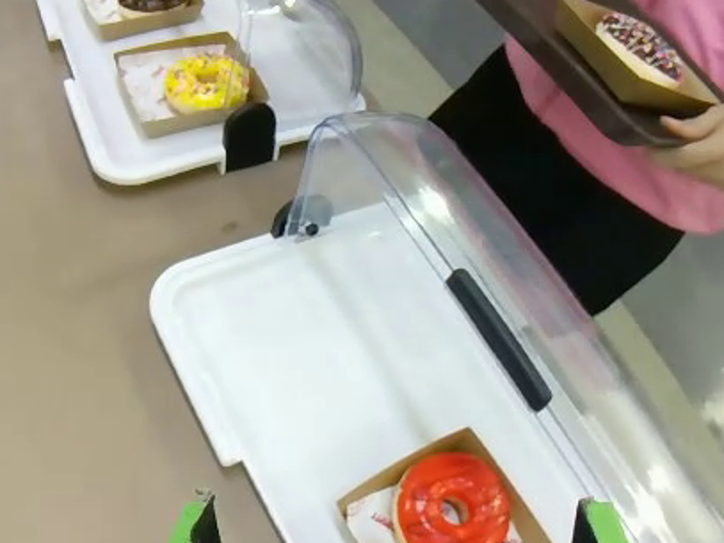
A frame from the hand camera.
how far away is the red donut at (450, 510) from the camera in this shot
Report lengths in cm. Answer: ~46.4 centimeters
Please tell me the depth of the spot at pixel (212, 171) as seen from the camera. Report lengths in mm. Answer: ~640 millimeters
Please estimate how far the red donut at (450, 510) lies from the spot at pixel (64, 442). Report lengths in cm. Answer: ~30.4 centimeters
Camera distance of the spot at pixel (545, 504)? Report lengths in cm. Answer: ~49.6 centimeters
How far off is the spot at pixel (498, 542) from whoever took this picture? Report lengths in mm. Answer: ~440 millimeters
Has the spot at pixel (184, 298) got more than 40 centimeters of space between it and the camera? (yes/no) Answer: Yes
